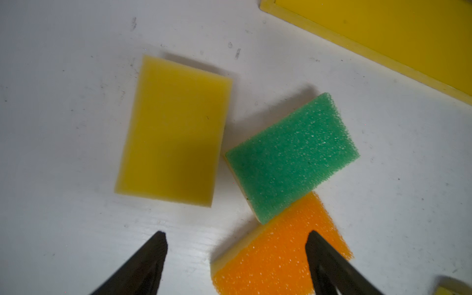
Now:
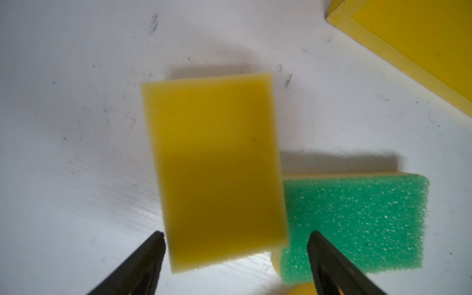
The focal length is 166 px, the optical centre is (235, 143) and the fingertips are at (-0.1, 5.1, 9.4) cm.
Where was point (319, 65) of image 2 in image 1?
[259, 40]
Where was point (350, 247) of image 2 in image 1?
[297, 171]
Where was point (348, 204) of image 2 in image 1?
[279, 143]
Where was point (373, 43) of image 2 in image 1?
[296, 20]
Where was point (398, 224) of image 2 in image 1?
[325, 136]
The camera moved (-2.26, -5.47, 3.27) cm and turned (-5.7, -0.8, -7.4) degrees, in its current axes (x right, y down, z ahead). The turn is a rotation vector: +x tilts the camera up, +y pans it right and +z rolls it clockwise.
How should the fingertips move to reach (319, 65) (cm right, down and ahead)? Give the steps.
In image 1: (259, 40)
Lens distortion: small, but non-square pixels can throw off triangulation
Estimated depth ≈ 12.6 cm
Right of the camera ≈ 6.4 cm
Down from the camera ≈ -5.6 cm
From the fingertips = (right, down, depth) − fingertips = (6.4, -5.6, 12.6) − (-0.1, 5.1, 9.4) = (6.5, -10.7, 3.2) cm
Between the fingers? no
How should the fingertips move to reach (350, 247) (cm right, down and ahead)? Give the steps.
In image 1: (297, 171)
Lens distortion: small
Corrected for the turn = (297, 171) rotated by (5.7, 0.8, 7.4) degrees = (296, 162)
Shift in y = 162 − 247 = -85 px
Pixels from centre = 162 − 143 = 19 px
Depth = (focal length × move down − pixels from centre × move ahead) / shift = (166 × (-5.47) − 19 × 3.27) / (-85) = (-908.02 − 62.13) / (-85) = -970.15 / (-85) = 11.4 cm
Right of the camera ≈ 7.9 cm
Down from the camera ≈ 6.7 cm
From the fingertips = (right, down, depth) − fingertips = (7.9, 6.7, 11.4) − (-0.1, 5.1, 9.4) = (8.0, 1.6, 2.0) cm
Between the fingers? no
